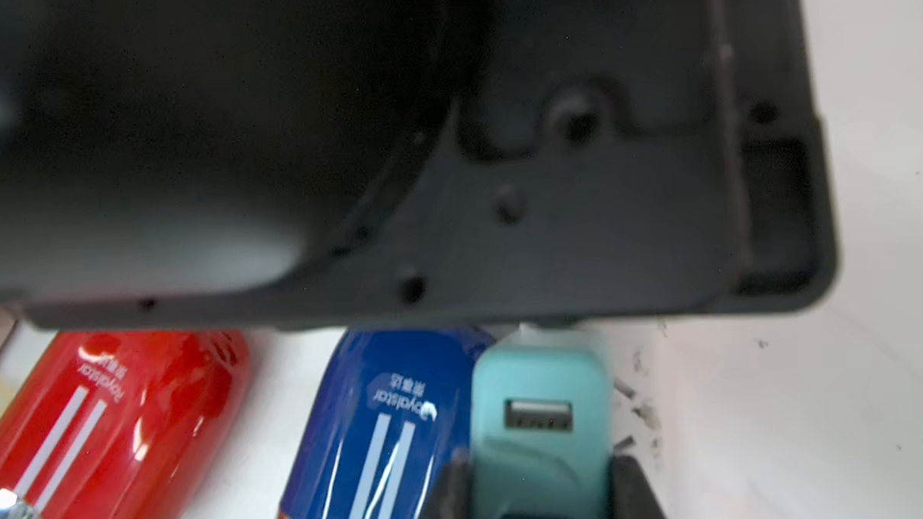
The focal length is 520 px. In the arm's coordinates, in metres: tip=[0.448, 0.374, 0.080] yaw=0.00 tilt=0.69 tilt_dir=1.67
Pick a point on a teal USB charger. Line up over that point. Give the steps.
Teal USB charger: at (543, 381)
Where the gripper would land: (540, 481)
Error right in the picture ≈ 0.002 m
Error up in the picture ≈ 0.018 m
Picture right, in the arm's axes = (cos(yaw), sin(yaw)) = (cos(0.00), sin(0.00)) = (1.000, 0.000)
Picture up, in the arm's axes = (-sin(yaw), cos(yaw)) = (0.000, 1.000)
Move = error right × picture right + error up × picture up = 0.002 × (1.000, 0.000) + 0.018 × (0.000, 1.000) = (0.002, 0.018) m
New position = tip + move = (0.448, 0.374) + (0.002, 0.018) = (0.450, 0.392) m
Distance to move = √(0.002² + 0.018²) = 0.018 m
Lined up to begin with (within 0.02 m)? 0.018 < 0.02, so yes
